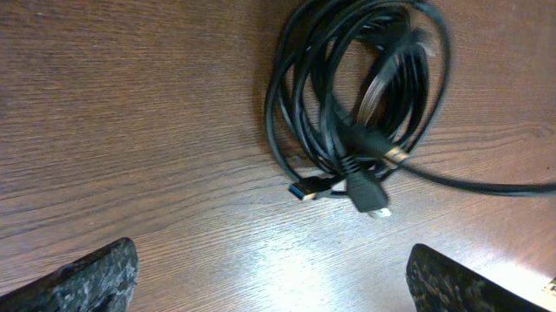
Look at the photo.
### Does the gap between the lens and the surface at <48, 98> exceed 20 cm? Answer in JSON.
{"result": false}

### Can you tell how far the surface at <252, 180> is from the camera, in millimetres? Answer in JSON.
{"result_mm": 185}

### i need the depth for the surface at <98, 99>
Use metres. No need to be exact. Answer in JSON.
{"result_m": 0.13}

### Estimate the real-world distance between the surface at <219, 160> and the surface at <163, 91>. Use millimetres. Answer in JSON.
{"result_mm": 50}

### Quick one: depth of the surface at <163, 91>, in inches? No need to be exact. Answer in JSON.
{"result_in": 6}

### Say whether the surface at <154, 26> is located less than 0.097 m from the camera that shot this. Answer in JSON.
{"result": false}

